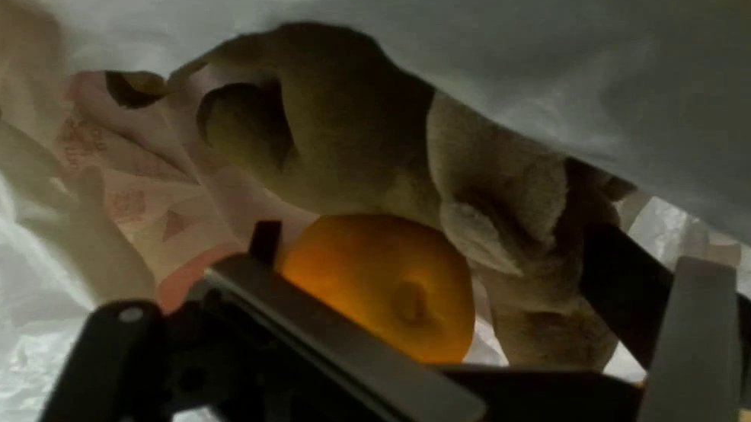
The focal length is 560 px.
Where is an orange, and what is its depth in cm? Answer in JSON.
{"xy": [375, 263], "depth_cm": 19.7}
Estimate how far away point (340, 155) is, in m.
0.189
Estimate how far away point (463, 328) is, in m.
0.203
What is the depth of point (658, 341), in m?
0.096
